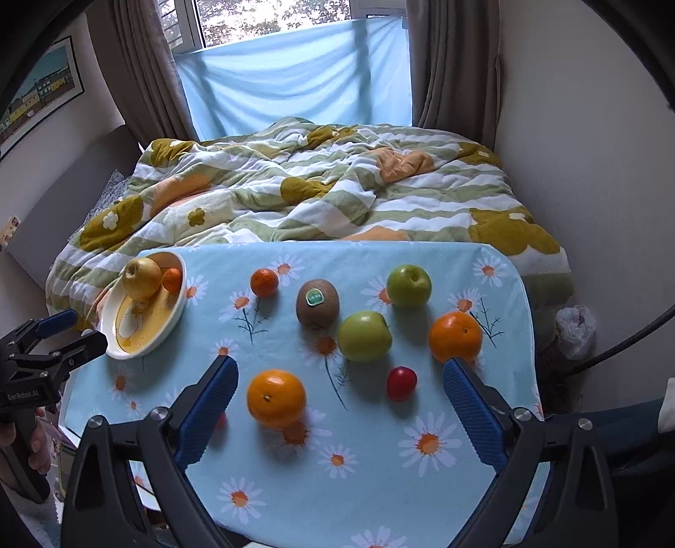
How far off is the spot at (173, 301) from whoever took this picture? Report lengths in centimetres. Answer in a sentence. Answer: The camera's distance to the spot at (173, 301) comes out to 33.9 cm.
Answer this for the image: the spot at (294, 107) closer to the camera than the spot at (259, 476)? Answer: No.
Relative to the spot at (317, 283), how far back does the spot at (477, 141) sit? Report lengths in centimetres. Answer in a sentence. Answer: The depth offset of the spot at (477, 141) relative to the spot at (317, 283) is 78.5 cm.
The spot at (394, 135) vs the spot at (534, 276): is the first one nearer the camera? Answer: No.
